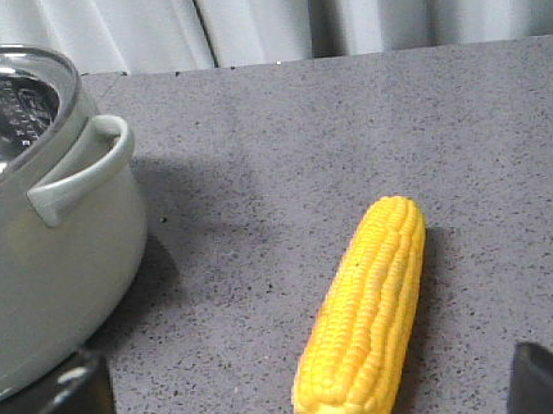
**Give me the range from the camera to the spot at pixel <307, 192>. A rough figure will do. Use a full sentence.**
The distance from the camera to the spot at pixel <307, 192> is 48 cm.

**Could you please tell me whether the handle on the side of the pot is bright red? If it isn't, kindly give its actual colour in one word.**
Grey

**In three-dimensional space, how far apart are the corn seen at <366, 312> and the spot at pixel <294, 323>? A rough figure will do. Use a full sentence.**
Measured point to point, the corn seen at <366, 312> and the spot at pixel <294, 323> are 8 cm apart.

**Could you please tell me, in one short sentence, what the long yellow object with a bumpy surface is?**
It is an ear of corn, possibly a toy one.

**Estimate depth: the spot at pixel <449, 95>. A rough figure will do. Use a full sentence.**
The spot at pixel <449, 95> has a depth from the camera of 54 cm.

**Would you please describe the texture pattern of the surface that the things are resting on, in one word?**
Speckled

